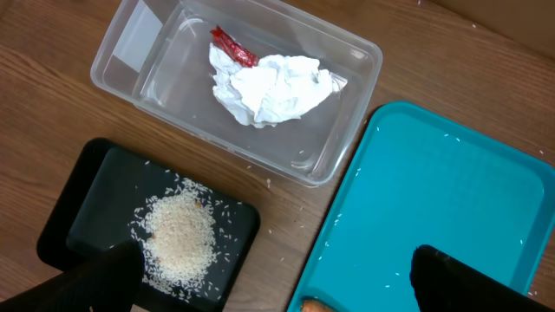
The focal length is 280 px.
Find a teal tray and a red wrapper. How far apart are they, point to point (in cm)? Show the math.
Teal tray: pixel (451, 199), depth ≈ 42.1 cm
Red wrapper: pixel (232, 45), depth ≈ 39.4 cm
Difference in the image plane ≈ 39.3 cm
Depth difference = 42.1 - 39.4 = 2.7 cm
Straight-line distance = √(difference in the image plane² + depth difference²) = √(39.3² + 2.7²) = 39.4 cm
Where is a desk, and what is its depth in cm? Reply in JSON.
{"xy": [286, 208], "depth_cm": 42.4}
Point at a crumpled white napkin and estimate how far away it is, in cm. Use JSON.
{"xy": [272, 87], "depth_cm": 39.0}
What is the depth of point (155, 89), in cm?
43.1
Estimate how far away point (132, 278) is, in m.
0.09
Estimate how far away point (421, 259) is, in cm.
9.0
